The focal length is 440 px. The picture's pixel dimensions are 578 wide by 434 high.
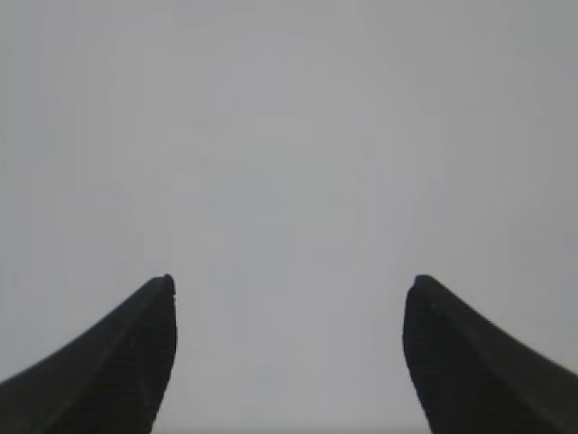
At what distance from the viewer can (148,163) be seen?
524mm

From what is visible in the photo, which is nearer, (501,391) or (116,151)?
(501,391)

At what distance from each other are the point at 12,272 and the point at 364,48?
489mm

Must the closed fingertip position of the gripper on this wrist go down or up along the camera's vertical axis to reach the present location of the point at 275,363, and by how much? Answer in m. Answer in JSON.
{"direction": "down", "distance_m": 0.170}

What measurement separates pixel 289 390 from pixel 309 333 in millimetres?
74

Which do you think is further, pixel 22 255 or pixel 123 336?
pixel 22 255

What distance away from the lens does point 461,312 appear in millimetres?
96

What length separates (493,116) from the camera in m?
0.508

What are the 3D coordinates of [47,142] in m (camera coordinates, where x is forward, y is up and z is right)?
(0.519, 0.068, -0.283)

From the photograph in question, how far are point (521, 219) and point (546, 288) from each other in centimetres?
8.7

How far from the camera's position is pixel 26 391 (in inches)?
2.76

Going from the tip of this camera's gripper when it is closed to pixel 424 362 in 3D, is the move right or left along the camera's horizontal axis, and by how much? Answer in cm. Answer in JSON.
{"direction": "right", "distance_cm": 3.2}

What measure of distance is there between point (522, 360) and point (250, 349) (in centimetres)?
48.8

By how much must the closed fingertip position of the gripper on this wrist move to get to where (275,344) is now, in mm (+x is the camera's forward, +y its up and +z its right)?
(411, -147, -17)

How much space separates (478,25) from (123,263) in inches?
19.38

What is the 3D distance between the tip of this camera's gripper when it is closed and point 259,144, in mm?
412

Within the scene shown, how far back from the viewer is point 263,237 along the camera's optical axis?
52.4 cm

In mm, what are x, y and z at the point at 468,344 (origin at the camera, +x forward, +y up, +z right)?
(84, -27, 33)

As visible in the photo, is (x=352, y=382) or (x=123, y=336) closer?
(x=123, y=336)

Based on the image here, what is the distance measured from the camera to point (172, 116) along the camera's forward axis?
52.0 cm

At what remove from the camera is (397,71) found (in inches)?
20.14

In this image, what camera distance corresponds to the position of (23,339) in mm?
536

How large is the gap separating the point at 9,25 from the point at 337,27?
0.370 meters

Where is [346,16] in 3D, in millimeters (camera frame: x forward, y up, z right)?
(508, 209, 63)

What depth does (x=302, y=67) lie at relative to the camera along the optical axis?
1.686 ft
